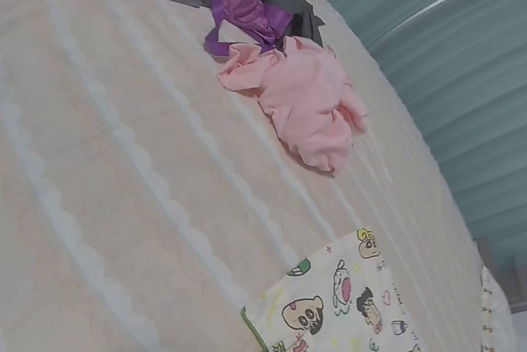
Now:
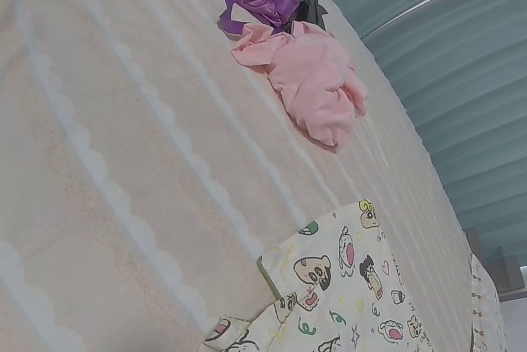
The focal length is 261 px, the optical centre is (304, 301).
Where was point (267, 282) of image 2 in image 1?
[252, 332]
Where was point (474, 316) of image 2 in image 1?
[484, 333]
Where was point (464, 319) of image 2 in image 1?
[473, 338]
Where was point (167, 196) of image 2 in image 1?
[143, 253]
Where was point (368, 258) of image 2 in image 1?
[366, 291]
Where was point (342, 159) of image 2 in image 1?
[340, 184]
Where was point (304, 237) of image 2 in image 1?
[294, 279]
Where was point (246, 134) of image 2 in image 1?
[231, 170]
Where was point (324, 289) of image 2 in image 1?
[314, 333]
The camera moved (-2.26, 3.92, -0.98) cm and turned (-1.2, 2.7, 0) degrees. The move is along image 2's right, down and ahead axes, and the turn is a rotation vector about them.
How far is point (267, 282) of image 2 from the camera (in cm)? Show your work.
In image 1: (252, 332)
Lens distortion: small
Corrected for the turn = (252, 332) rotated by (1.2, -2.7, 0) degrees = (239, 327)
Parallax in y = 327 − 282 = 45 px
Pixels from centre = 327 − 301 = 26 px
Depth = (focal length × move down − pixels from centre × move ahead) ÷ parallax = (261 × 3.92 − 26 × (-0.98)) ÷ 45 = (1023.12 − (-25.48)) ÷ 45 = 1048.6 ÷ 45 = 23.3 cm
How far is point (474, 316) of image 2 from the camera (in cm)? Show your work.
In image 1: (484, 333)
Lens distortion: too large to triangulate
Estimated depth ≈ 88.1 cm
